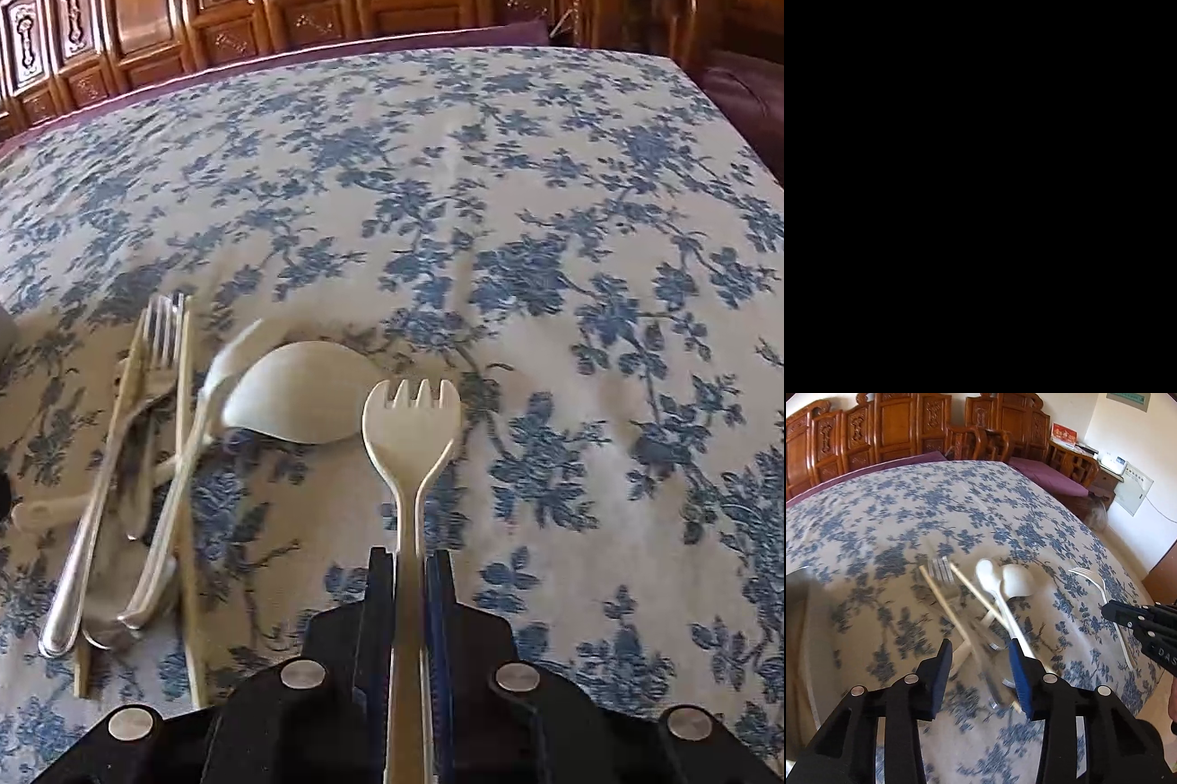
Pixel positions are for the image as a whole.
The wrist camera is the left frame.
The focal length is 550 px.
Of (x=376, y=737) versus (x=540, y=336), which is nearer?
(x=376, y=737)

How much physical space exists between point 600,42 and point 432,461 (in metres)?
0.707

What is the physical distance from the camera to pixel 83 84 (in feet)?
4.089

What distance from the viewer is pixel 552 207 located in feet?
0.999

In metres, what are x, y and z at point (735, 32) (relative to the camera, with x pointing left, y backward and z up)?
(-0.759, -0.868, 0.836)

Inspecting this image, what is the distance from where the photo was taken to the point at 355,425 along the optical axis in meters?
0.213

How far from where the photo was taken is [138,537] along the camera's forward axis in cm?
20.0

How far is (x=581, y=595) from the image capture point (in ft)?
0.529

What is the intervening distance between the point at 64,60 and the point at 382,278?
1628mm

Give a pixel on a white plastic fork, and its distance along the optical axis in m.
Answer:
(413,455), 0.145 m

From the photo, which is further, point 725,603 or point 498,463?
point 498,463

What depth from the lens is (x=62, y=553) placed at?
20.0 cm

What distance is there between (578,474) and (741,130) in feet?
2.299

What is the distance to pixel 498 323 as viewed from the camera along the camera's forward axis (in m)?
0.246

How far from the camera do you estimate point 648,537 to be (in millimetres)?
170

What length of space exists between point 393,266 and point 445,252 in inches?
1.11

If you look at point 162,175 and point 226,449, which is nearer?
point 226,449

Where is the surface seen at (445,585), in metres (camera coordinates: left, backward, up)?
(-0.010, -0.104, -0.038)
